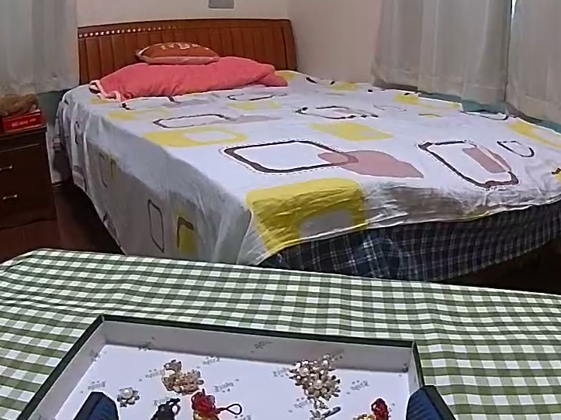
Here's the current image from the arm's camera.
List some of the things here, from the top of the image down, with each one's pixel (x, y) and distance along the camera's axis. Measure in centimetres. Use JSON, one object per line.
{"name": "red pillow", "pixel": [168, 53], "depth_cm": 220.4}
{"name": "red pillow", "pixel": [138, 80], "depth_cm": 212.0}

